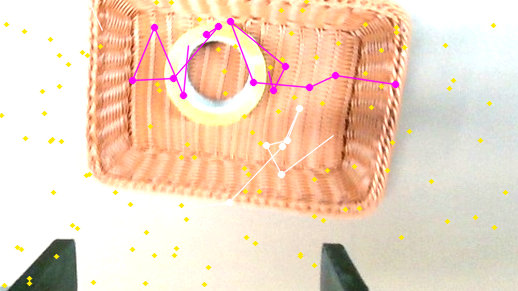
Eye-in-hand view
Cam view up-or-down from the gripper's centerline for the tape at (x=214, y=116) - up
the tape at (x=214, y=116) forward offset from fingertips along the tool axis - 31.1 cm
